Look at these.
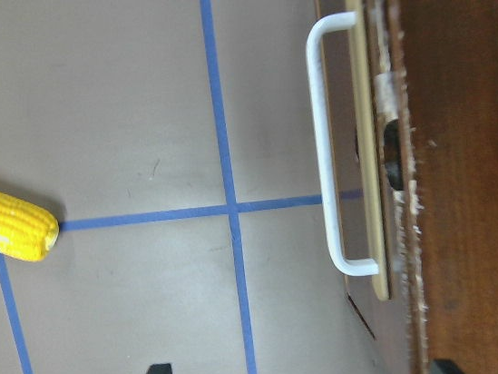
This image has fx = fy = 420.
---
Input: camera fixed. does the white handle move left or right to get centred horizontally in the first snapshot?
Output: left
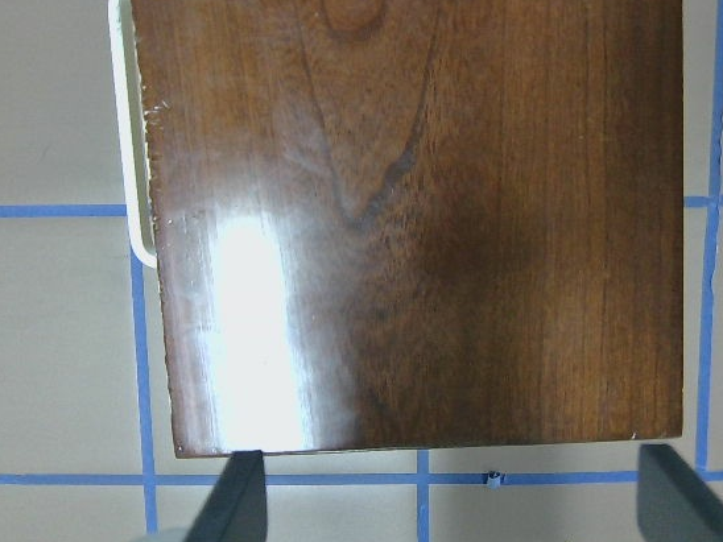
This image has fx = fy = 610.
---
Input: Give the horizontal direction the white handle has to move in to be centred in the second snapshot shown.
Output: right
